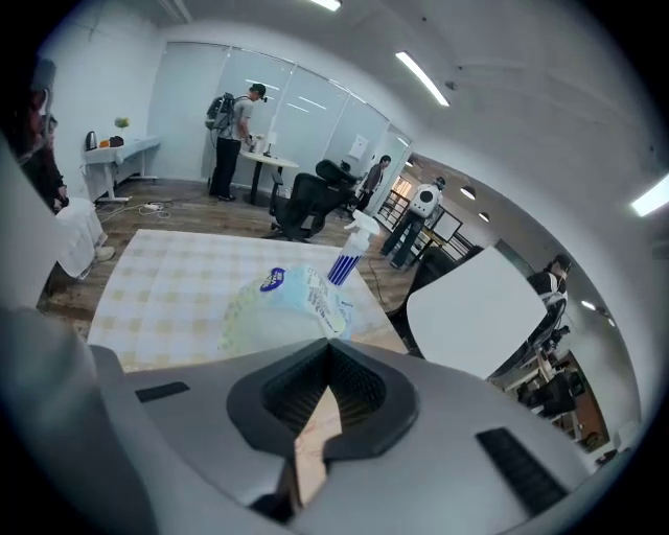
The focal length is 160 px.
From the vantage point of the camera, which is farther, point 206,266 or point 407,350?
point 407,350

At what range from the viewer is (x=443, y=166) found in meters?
2.795

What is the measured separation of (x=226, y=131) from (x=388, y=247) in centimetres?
308.3

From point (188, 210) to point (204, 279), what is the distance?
2.079 meters

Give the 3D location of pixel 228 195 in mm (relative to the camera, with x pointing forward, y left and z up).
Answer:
(2081, 1604, 1053)

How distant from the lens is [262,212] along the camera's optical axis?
2236 mm

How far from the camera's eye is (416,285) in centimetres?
68.0

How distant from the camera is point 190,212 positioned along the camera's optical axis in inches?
61.09

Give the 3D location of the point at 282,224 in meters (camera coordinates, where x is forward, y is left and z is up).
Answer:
(1.408, 0.458, 0.370)

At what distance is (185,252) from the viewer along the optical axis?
35.9cm

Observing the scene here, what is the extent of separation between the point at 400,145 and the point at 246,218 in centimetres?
377.7

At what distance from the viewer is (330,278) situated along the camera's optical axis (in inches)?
20.21

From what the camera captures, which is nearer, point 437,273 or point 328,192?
point 437,273

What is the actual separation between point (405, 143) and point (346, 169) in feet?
6.261

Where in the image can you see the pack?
(287, 304)

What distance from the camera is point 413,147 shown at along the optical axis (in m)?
3.197

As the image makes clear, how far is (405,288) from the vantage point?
2.240 metres

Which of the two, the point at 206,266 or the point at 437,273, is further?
the point at 437,273
